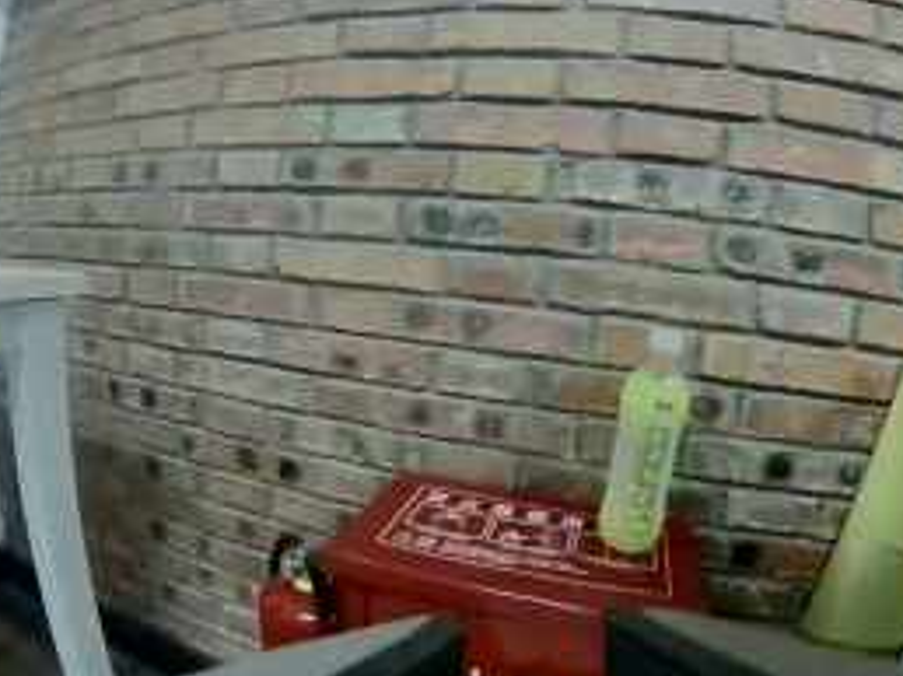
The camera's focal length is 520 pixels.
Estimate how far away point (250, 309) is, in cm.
67.1
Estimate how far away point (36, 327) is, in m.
0.435
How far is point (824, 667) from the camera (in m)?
0.069
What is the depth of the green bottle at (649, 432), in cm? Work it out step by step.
True size ≈ 21.8 cm
Opposite edges: (628, 550), (669, 329)
Size in the image = √((669 − 628)² + (550 − 329)²) = 225 px
Distance from the camera = focal length × true size ÷ size in the image = 520 × 21.8 ÷ 225 = 50.4 cm
